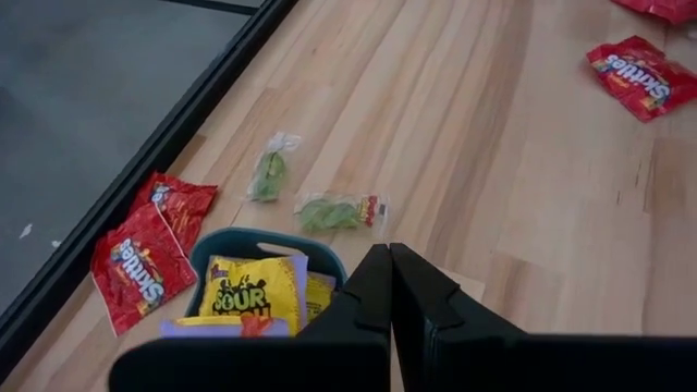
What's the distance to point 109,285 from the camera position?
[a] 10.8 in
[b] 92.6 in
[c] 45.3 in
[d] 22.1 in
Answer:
[a] 10.8 in
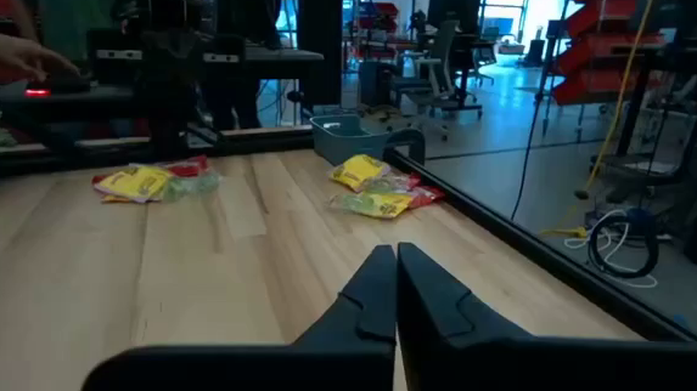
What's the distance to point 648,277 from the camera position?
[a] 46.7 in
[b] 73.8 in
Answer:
[b] 73.8 in
